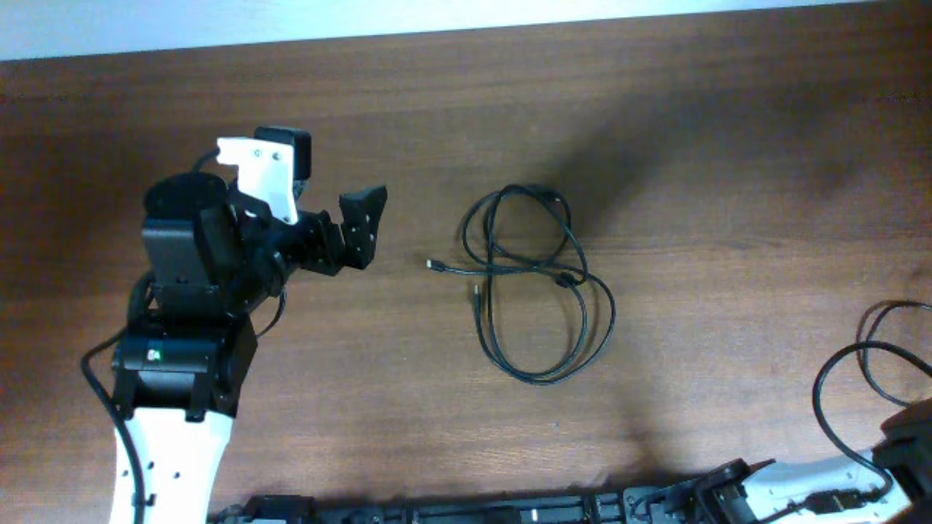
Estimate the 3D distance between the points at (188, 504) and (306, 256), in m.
0.228
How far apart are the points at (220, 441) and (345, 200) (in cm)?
21.8
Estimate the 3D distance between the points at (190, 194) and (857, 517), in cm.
59.1
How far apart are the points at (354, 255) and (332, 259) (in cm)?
2.2
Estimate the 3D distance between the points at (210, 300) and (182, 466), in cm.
11.7
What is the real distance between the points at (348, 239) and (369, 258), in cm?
2.6
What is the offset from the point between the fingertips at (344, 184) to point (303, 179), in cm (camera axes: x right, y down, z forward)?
-4.4, -0.6, 1.6
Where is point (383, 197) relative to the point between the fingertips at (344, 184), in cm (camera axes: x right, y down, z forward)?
4.2, 1.6, -2.7
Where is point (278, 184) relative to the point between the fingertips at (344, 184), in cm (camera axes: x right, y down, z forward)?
-6.1, 0.2, -1.4
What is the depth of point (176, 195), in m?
0.471
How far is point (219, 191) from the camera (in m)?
0.475
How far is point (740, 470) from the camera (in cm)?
71.0
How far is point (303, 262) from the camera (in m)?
0.589
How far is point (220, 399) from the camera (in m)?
0.460
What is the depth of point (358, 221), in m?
0.575
